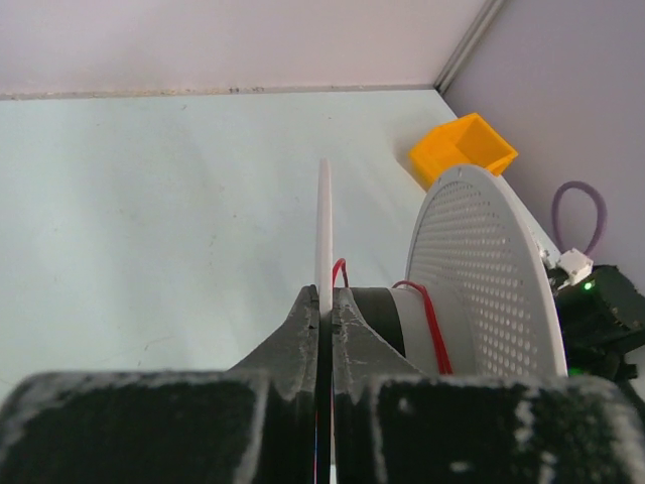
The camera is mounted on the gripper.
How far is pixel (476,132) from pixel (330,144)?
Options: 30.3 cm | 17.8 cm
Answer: 30.3 cm
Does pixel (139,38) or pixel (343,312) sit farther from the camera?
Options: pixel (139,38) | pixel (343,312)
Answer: pixel (139,38)
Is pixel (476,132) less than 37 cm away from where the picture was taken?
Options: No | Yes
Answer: No
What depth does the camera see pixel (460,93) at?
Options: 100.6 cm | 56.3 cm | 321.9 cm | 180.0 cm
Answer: 100.6 cm
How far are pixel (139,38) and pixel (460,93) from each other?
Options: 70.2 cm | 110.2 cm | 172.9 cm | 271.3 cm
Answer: 70.2 cm
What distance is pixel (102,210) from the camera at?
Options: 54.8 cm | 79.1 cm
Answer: 54.8 cm
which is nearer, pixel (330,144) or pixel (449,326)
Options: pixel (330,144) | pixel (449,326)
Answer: pixel (449,326)
